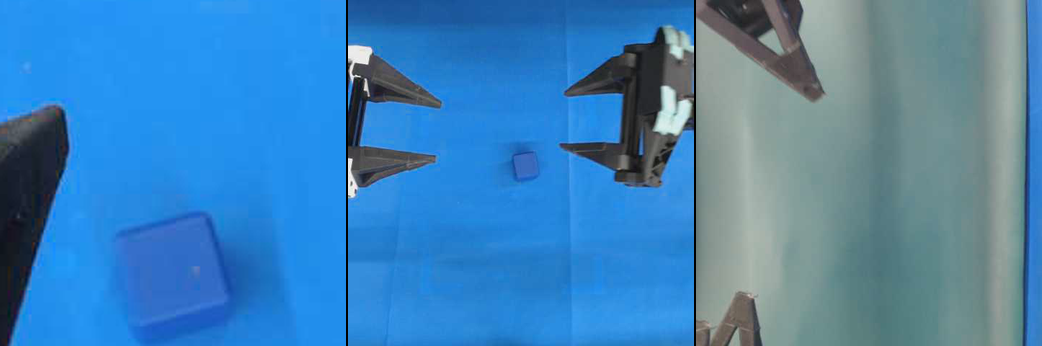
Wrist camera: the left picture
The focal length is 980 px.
Question: What's the actual width across the block at (170, 277) in cm? Reply in plain English.
Answer: Roughly 4 cm.

Question: What's the range from the camera to the block at (170, 277) in cm? Reply in plain English.
Answer: Approximately 38 cm.

